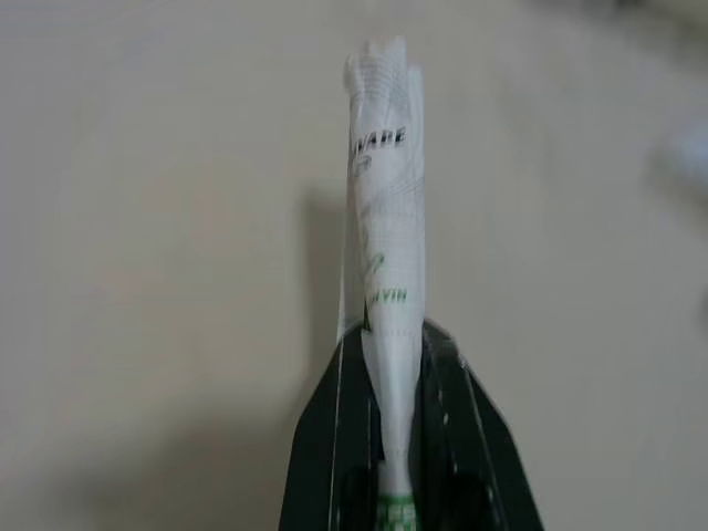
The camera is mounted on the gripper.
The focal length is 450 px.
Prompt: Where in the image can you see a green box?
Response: I can't tell, because I don't see any green box.

